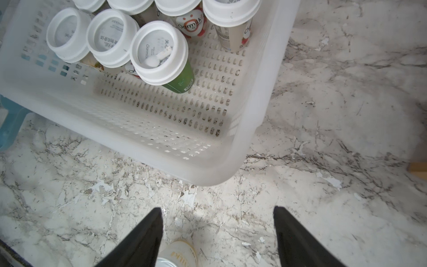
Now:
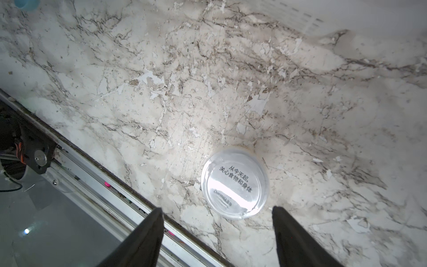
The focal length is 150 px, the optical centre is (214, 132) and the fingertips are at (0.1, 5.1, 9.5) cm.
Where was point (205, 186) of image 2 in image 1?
out of view
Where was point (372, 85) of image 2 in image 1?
[268, 172]
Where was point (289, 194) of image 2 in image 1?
out of view
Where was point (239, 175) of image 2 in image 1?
out of view
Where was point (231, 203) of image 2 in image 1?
out of view
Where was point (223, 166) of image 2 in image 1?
out of view
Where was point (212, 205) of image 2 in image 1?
out of view
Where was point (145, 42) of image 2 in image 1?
[98, 157]
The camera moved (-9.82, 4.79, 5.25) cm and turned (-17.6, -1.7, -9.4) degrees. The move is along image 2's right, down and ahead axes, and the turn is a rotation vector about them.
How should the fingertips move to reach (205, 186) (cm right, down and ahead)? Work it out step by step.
Match in image 1: out of view, so can't triangulate
Depth by eye ≈ 16.3 cm
Right of the camera ≈ -1.0 cm
Down from the camera ≈ 5.5 cm
Offset = (right, down, depth) − fingertips = (-1.0, 5.5, 16.3) − (0.1, 5.1, 9.5) = (-1.1, 0.4, 6.8) cm
Between the fingers? no
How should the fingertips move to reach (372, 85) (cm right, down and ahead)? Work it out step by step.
Match in image 1: (268, 172)
Lens distortion: small
With the camera's turn undone = (268, 172) rotated by (17.6, 1.7, 9.4) degrees = (267, 134)
Shift in x = 267 − 372 = -105 px
Pixels from centre = 267 − 214 = 53 px
Depth = (focal length × move right − pixels from centre × move ahead) ÷ shift = (150 × (-9.82) − 53 × 5.25) ÷ (-105) = (-1473 − 278.25) ÷ (-105) = -1751.25 ÷ (-105) = 16.7 cm
Right of the camera ≈ 17.7 cm
Down from the camera ≈ -4.9 cm
Offset = (right, down, depth) − fingertips = (17.7, -4.9, 16.7) − (0.1, 5.1, 9.5) = (17.6, -10.0, 7.2) cm
Between the fingers? no
